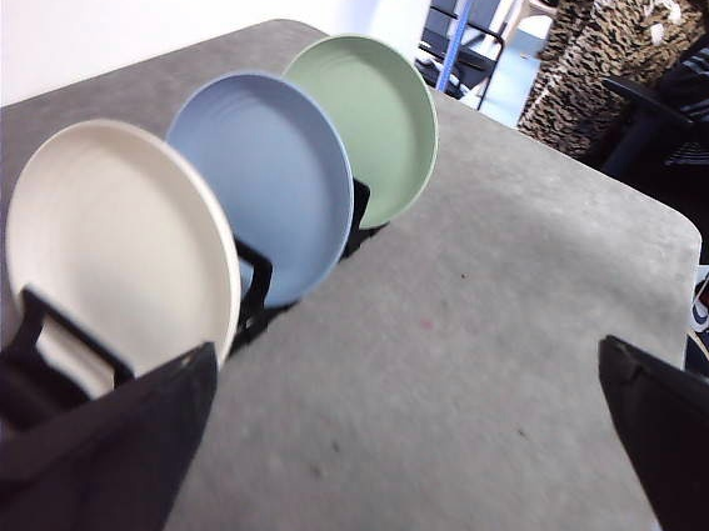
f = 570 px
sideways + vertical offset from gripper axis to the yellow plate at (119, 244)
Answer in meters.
left: 0.215, down: 0.077
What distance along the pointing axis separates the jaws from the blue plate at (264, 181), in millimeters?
388
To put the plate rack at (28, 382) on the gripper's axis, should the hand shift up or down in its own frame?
down
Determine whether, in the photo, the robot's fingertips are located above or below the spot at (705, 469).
above
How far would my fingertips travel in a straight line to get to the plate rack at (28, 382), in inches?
15.5
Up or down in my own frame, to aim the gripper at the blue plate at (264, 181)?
down
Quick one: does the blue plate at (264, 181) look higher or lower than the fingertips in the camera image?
higher
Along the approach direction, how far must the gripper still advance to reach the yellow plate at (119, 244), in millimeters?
290
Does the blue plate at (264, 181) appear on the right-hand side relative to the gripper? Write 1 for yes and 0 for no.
0
